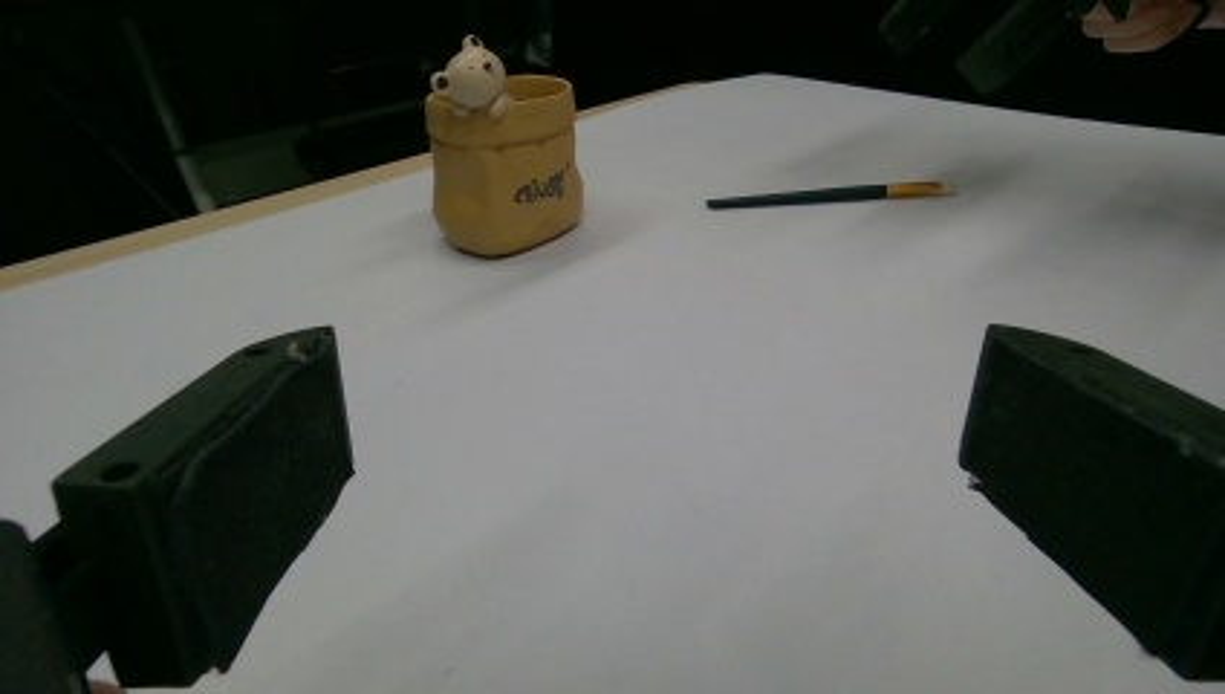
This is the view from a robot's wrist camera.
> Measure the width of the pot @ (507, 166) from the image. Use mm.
73 millimetres.
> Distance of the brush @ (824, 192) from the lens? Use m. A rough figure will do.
0.39 metres.
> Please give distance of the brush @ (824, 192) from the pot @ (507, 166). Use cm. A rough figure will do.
20 centimetres.
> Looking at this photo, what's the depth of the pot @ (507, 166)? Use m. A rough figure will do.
0.31 metres.
